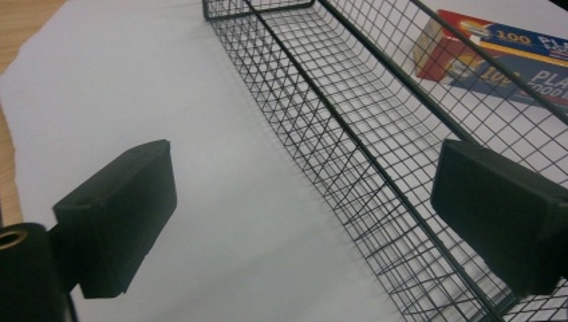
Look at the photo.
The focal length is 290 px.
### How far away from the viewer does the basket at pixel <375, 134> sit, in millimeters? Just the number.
268

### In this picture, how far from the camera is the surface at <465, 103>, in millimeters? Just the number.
317

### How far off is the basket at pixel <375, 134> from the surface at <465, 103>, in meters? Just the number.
0.131

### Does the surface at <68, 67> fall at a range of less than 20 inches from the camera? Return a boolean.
True

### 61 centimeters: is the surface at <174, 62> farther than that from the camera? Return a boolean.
False

